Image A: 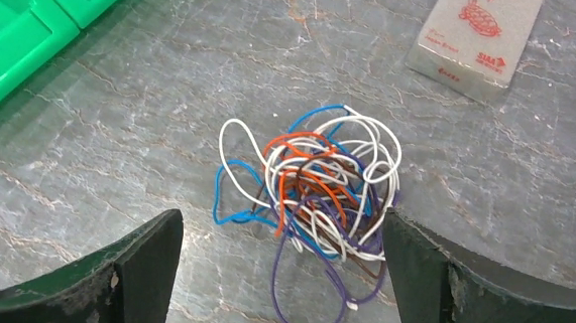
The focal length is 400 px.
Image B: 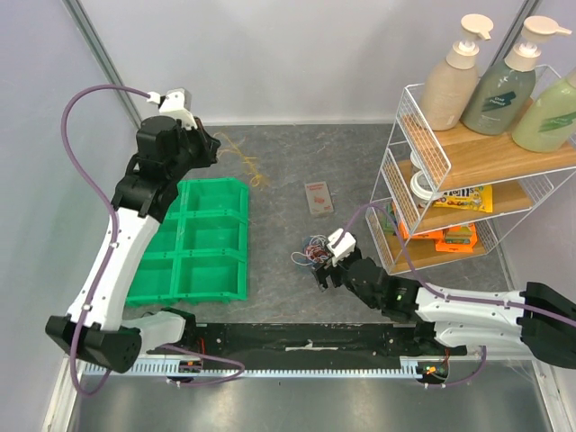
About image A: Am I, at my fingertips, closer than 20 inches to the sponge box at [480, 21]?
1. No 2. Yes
2
